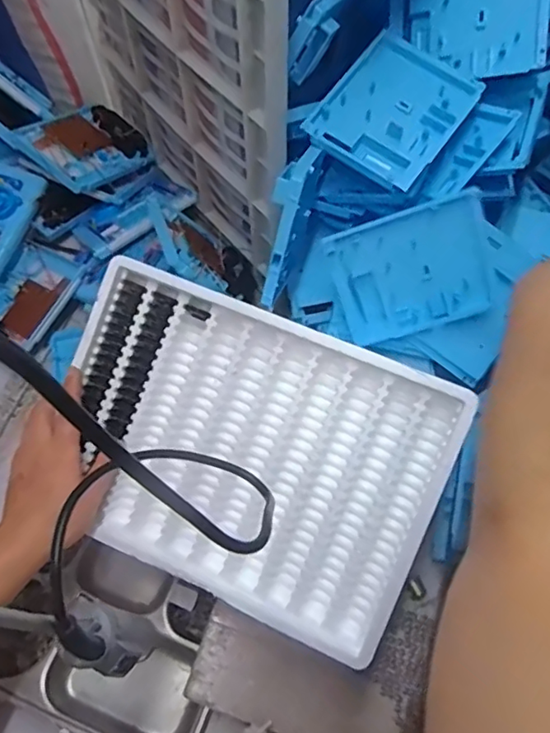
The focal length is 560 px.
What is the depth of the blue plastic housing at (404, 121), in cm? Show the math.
Endpoints: (432, 56), (349, 165)
Physical size ~ 14.3 cm
Size in the image = sqrt((432 - 349)**2 + (165 - 56)**2) = 137 px
Distance from the camera = focal length * physical size / size in the image = 560 * 14.3 / 137 = 58.5 cm
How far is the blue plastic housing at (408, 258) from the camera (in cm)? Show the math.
Endpoints: (336, 294), (489, 247)
Physical size ~ 16.8 cm
Size in the image = sqrt((489 - 336)**2 + (294 - 247)**2) = 160 px
Distance from the camera = focal length * physical size / size in the image = 560 * 16.8 / 160 = 58.8 cm
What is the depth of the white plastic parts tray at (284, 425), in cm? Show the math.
Endpoints: (73, 365), (435, 510)
Physical size ~ 35.4 cm
Size in the image = sqrt((435 - 73)**2 + (510 - 365)**2) = 390 px
Distance from the camera = focal length * physical size / size in the image = 560 * 35.4 / 390 = 50.8 cm
